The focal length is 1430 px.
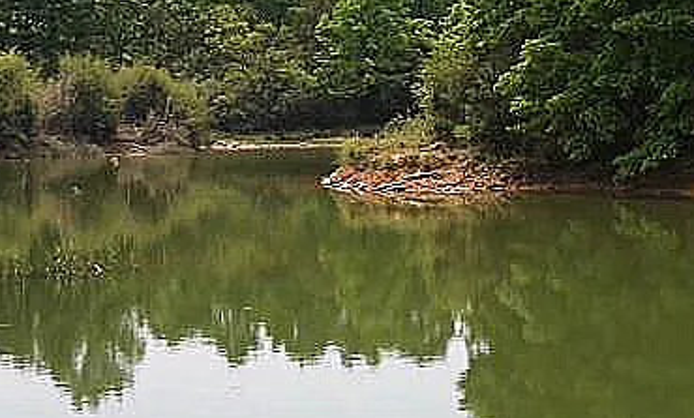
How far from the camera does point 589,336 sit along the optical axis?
42.1ft

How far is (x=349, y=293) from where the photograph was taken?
16.6 m

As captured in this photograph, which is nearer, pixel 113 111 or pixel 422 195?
pixel 422 195

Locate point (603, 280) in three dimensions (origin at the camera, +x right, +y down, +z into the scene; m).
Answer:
(2.96, 0.83, 16.40)

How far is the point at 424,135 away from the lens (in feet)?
112

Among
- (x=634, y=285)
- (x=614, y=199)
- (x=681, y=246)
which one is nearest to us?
(x=634, y=285)

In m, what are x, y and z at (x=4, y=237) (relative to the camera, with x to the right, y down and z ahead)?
(-5.21, 0.42, 22.69)

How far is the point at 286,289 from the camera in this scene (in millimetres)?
16991

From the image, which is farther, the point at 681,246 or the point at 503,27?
the point at 503,27

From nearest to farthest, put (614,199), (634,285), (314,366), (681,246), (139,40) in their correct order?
(314,366)
(634,285)
(681,246)
(614,199)
(139,40)

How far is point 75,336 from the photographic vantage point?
13.8 metres

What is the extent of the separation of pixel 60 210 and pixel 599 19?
1113cm

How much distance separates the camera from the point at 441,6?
7006 centimetres

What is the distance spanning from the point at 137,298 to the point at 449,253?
5452mm

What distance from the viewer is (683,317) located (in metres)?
13.5

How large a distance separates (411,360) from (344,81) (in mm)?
48513

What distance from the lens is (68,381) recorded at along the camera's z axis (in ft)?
39.0

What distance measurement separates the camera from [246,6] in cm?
7453

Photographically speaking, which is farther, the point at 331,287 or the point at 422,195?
the point at 422,195

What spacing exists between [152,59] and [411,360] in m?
53.2

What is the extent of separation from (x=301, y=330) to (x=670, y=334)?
366 cm

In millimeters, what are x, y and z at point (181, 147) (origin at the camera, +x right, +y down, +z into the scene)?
(-6368, -2415, 56261)

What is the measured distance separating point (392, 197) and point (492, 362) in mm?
18576
